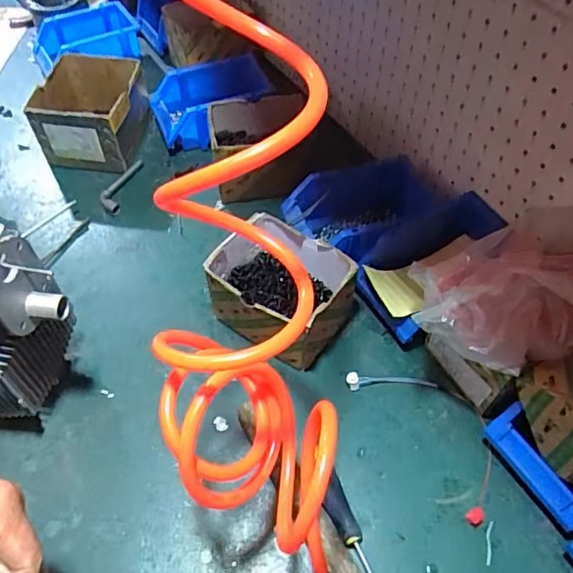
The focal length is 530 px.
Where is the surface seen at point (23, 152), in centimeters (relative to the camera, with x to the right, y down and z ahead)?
(-42.2, -21.5, 84.6)

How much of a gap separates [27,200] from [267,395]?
541 mm

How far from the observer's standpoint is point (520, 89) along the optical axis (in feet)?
1.797

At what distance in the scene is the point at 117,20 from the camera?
0.965m

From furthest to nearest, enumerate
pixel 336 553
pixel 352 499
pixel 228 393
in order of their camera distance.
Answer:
pixel 228 393 → pixel 352 499 → pixel 336 553

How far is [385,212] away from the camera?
2.380 feet

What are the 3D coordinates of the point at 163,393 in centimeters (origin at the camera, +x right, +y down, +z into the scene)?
(-8.8, 7.7, 37.8)

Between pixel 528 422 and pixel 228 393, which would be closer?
pixel 528 422

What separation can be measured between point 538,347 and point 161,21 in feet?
2.745

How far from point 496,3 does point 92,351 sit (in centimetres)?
57.7

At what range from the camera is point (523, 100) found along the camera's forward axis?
55.3 centimetres

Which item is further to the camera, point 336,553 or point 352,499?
point 352,499

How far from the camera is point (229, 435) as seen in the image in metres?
0.569

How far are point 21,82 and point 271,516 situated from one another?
86.8 centimetres

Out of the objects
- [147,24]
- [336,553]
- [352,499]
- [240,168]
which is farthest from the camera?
[147,24]

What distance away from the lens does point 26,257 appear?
0.458 meters

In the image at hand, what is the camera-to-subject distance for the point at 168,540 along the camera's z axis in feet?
1.651

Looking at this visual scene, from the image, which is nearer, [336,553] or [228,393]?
[336,553]

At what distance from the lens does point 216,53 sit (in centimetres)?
93.2

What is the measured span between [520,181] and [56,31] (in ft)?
2.762

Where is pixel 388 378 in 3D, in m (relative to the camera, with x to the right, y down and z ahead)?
(0.117, 0.105, 0.604)

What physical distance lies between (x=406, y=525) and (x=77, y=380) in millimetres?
389

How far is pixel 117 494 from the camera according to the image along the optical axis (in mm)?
529
